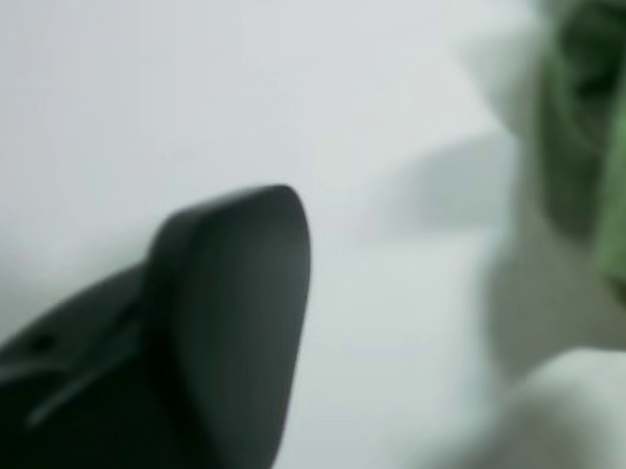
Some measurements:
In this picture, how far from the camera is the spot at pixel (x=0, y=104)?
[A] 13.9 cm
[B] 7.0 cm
A
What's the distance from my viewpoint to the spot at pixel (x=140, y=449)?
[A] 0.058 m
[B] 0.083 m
B
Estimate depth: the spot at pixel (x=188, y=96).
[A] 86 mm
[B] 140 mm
B
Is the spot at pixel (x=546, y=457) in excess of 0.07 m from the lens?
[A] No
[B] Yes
B
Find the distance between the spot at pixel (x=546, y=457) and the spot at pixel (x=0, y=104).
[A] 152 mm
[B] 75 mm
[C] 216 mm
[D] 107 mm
D
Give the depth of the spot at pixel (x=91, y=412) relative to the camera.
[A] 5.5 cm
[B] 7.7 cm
B
